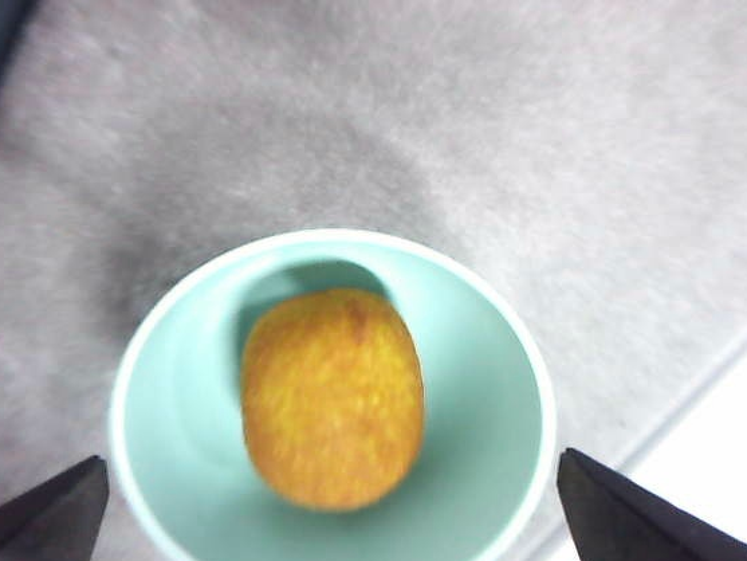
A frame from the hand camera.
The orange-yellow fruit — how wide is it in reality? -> Roughly 5.6 cm.
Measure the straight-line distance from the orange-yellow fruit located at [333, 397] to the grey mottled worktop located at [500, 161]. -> About 9.4 cm apart.
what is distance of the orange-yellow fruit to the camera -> It's roughly 17.6 cm from the lens.
